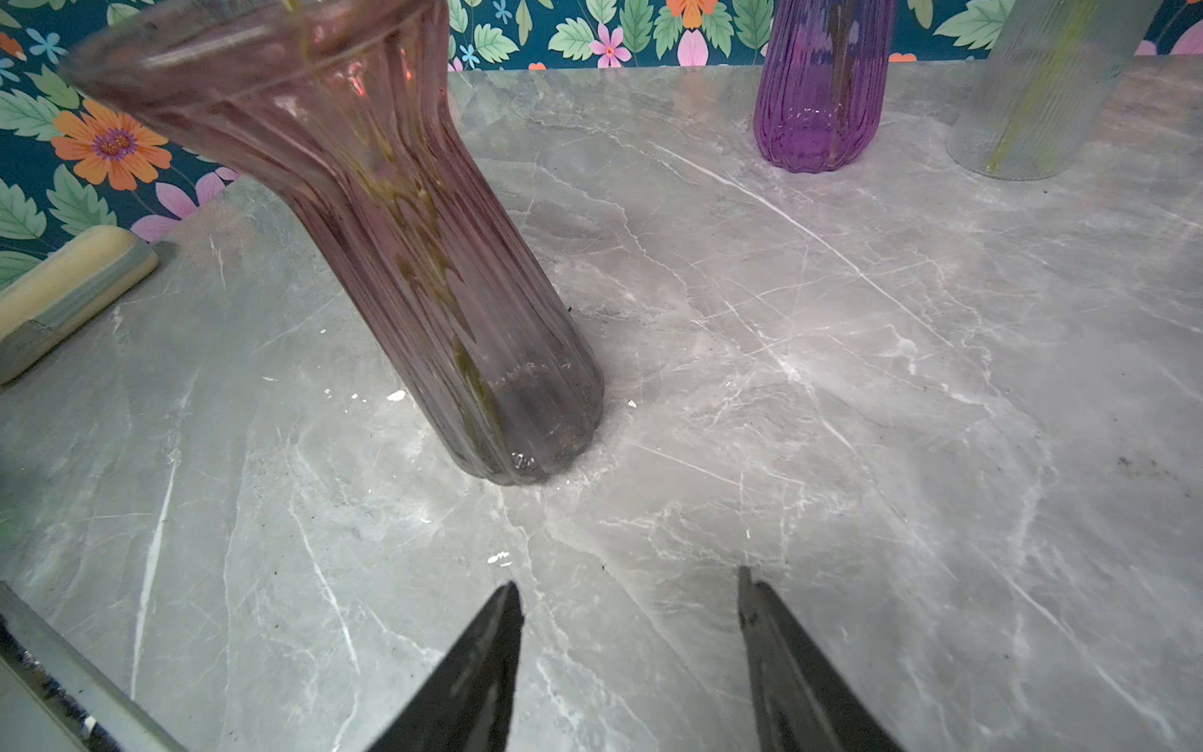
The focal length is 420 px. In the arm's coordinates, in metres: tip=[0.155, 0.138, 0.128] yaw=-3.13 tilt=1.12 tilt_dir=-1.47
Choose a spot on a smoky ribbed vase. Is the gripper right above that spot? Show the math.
Smoky ribbed vase: pixel (1067, 42)
Going straight down, the gripper lands at: (673, 655)
Offset right in the picture ~ 0.295 m
Offset up in the picture ~ 0.314 m
Picture right, in the arm's axes = (cos(yaw), sin(yaw)) = (cos(-3.13), sin(-3.13)) = (-1.000, -0.012)
Picture up, in the arm's axes = (-sin(yaw), cos(yaw)) = (0.012, -1.000)
Move = offset right * picture right + offset up * picture up = 0.295 * (-1.000, -0.012) + 0.314 * (0.012, -1.000) = (-0.291, -0.318) m
Goal = tip + move = (0.155, 0.138) + (-0.291, -0.318) = (-0.136, -0.180) m
Distance to move = sqrt((-0.291)**2 + (-0.318)**2) = 0.431 m
Lined up (within 0.02 m)? 0.431 >= 0.02, so no
